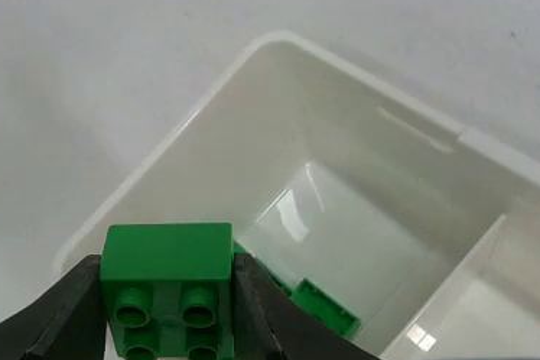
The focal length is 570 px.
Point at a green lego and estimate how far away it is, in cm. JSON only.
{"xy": [166, 272], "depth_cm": 13.2}
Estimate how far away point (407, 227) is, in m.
0.270
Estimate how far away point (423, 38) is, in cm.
30.8
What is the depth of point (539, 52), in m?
0.282
